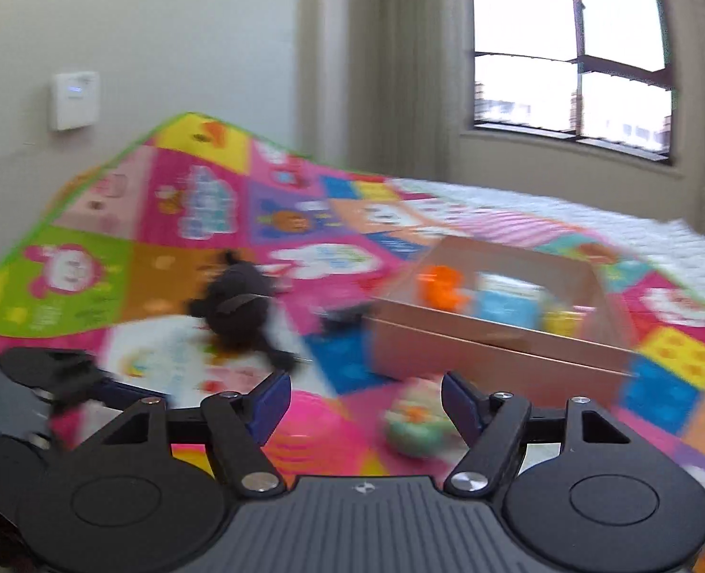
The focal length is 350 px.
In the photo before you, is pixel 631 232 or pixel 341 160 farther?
pixel 341 160

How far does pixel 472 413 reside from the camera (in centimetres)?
9.5

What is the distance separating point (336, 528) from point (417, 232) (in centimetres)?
63.6

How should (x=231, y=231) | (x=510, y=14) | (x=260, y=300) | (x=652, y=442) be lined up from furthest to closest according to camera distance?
(x=510, y=14)
(x=231, y=231)
(x=260, y=300)
(x=652, y=442)

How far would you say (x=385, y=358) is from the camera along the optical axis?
0.876ft

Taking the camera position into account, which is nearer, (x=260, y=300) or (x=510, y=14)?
(x=260, y=300)

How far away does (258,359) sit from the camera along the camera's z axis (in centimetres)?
29.1

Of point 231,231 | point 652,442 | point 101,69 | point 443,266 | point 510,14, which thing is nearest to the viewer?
point 652,442

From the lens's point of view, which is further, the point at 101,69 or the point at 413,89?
the point at 413,89

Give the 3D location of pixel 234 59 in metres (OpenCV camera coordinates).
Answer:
(-0.460, -0.873, 1.111)

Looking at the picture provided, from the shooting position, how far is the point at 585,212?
0.95 meters

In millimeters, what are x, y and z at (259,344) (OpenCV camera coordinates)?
(-80, 49, 294)

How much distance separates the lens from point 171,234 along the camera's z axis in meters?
0.51

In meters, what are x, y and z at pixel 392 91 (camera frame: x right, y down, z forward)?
(0.235, -1.207, 1.946)

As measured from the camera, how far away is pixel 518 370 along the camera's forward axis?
215mm

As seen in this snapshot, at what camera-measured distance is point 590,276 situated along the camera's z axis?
331mm

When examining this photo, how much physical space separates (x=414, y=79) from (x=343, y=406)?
6.949 ft

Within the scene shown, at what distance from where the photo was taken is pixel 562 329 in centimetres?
26.2

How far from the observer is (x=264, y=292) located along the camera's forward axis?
0.31m

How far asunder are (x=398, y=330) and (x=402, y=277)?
68 millimetres

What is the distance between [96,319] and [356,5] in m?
2.27

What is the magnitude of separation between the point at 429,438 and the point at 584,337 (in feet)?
0.54

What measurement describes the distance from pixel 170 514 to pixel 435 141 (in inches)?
84.97
